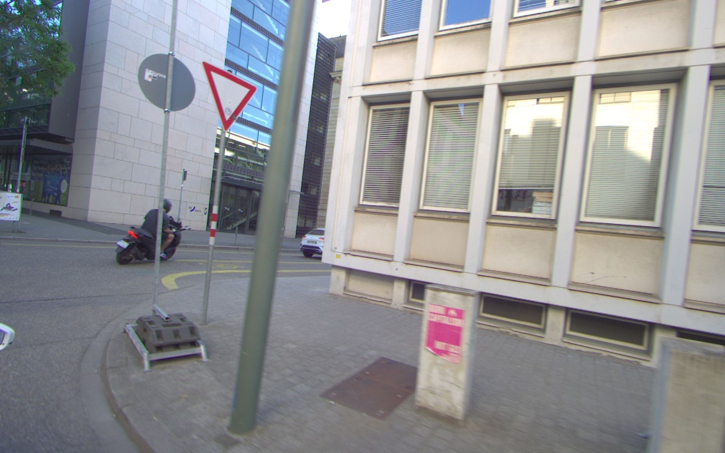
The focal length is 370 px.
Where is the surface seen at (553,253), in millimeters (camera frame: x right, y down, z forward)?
(2919, 247, 5743)

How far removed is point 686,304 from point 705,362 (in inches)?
33.1

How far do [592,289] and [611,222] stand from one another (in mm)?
980

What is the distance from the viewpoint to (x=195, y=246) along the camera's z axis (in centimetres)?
1654

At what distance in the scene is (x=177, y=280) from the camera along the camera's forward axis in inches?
318

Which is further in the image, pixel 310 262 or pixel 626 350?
pixel 310 262

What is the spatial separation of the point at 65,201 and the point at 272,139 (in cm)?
2417

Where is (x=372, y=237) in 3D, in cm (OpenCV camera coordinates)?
(17, 1, 732)

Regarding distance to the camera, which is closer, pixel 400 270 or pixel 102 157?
pixel 400 270

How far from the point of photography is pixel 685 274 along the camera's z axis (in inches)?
187

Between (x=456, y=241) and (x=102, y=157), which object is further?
(x=102, y=157)

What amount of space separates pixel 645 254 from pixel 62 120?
25.6m

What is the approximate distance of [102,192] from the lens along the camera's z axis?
64.7ft

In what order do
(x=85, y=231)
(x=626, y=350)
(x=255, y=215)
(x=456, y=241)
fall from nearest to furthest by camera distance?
(x=626, y=350) → (x=456, y=241) → (x=85, y=231) → (x=255, y=215)

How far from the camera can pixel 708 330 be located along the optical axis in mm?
4624

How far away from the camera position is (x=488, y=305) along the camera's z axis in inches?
244

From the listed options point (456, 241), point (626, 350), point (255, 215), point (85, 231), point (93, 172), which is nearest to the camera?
point (626, 350)

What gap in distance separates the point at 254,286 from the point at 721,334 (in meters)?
7.38

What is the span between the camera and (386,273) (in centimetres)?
686

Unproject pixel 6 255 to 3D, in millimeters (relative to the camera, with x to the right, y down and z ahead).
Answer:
(-7799, 399, 8135)

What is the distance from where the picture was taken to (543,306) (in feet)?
19.1

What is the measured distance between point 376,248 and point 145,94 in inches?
177

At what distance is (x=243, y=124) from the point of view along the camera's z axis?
4.86 meters
